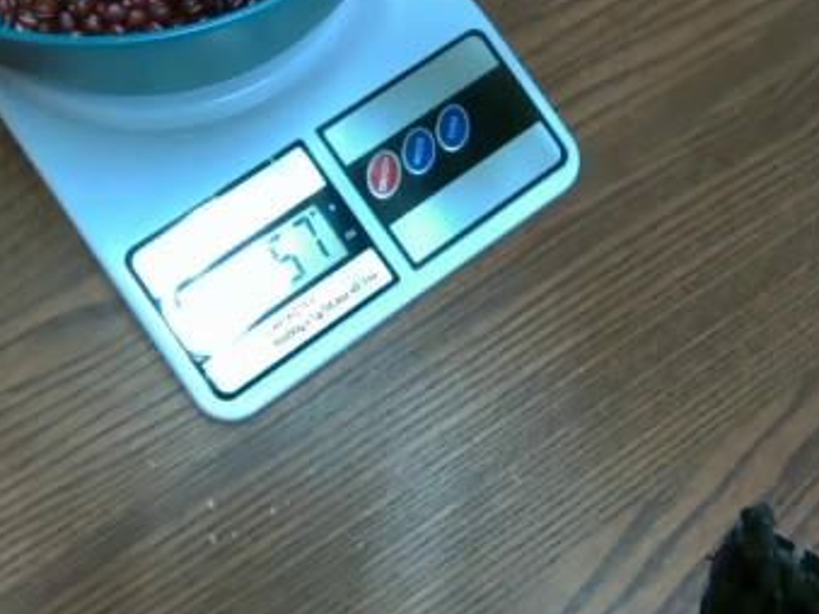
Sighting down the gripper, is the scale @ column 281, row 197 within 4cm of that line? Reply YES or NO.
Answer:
YES
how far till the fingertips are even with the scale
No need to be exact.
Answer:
About 17cm.
